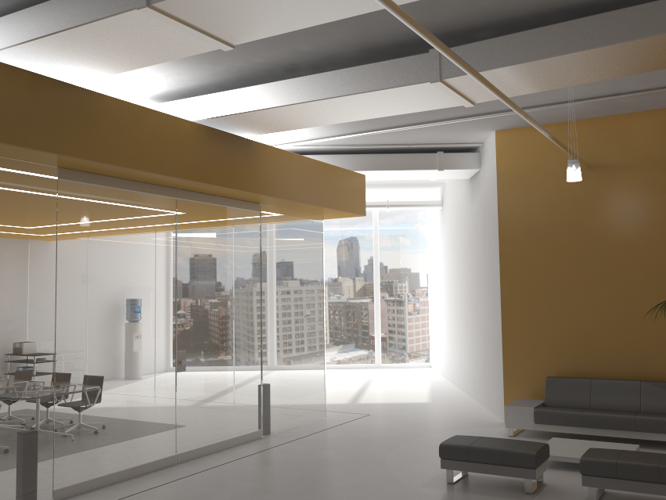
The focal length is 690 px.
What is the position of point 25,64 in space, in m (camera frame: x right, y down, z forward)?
(-2.81, -1.70, 6.33)

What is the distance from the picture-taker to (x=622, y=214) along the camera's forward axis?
389 inches

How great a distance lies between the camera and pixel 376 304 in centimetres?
1870

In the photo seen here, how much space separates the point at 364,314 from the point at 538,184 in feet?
29.5

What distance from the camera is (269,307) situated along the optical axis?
9.98 m

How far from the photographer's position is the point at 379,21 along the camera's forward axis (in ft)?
21.2

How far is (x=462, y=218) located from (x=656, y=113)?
464 centimetres

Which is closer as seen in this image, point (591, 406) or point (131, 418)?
point (131, 418)

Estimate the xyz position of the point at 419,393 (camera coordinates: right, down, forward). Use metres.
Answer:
(1.72, 2.85, 13.74)

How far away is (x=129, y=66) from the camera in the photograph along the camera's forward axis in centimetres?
642

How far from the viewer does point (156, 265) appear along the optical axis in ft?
26.5

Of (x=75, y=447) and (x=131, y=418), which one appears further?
(x=131, y=418)

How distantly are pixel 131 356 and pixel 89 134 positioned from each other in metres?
2.50

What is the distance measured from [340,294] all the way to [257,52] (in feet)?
39.5

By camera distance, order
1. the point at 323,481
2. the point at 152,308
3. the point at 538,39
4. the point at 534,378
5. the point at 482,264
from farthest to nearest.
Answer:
the point at 482,264 > the point at 534,378 > the point at 152,308 > the point at 323,481 > the point at 538,39

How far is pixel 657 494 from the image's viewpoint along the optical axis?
6.17m

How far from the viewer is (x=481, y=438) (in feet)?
24.2

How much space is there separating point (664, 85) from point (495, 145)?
2.76m

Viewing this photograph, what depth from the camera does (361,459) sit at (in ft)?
27.3

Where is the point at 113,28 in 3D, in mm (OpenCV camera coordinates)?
(-1753, -1766, 5520)

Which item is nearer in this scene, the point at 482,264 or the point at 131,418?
the point at 131,418

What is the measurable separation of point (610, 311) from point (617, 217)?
4.40 ft

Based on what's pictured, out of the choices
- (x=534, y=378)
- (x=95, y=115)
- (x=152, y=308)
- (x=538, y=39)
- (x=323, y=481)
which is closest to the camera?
(x=538, y=39)
